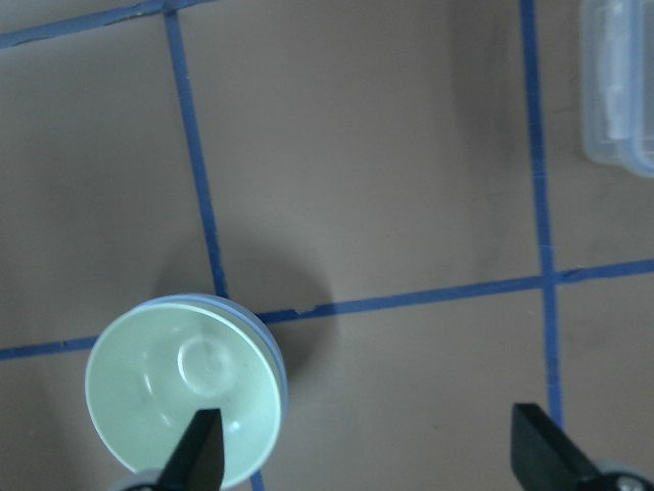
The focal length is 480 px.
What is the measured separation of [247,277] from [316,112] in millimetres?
135

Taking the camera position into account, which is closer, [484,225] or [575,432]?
[484,225]

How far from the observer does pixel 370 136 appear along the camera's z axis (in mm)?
342

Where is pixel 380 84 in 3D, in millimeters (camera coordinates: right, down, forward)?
(36, -114, 336)

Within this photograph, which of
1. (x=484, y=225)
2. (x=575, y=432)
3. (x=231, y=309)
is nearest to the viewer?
(x=231, y=309)

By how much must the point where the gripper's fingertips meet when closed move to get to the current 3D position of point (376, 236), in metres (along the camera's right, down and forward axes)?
(0.024, -0.064, 0.195)

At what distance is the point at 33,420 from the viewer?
40.5 cm

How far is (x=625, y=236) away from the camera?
1.120 ft

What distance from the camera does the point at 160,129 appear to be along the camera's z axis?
1.155ft

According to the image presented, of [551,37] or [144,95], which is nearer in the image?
[551,37]

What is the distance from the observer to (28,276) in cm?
38.1

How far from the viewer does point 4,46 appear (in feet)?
1.146

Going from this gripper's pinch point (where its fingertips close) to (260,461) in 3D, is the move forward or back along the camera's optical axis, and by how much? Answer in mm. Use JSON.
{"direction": "forward", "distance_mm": 155}

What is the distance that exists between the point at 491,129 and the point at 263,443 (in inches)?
10.59

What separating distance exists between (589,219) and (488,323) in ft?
0.341

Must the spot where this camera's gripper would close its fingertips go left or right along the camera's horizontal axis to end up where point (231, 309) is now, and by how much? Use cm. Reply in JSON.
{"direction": "left", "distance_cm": 7.8}

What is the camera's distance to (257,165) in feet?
1.154

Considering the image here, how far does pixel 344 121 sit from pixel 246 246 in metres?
0.119

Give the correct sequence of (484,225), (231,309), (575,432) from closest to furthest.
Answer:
1. (231,309)
2. (484,225)
3. (575,432)

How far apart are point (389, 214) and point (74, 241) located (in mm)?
247

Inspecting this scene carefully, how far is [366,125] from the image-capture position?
1.120ft

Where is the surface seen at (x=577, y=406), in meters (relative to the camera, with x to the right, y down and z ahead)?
(0.192, 0.125, 0.367)

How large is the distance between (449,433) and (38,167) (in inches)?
15.05

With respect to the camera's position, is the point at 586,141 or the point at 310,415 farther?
the point at 310,415

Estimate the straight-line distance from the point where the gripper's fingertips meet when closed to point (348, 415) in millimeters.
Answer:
237

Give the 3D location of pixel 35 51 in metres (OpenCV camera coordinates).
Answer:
(-0.217, -0.143, 0.348)

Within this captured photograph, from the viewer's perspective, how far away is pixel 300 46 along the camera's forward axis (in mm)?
335
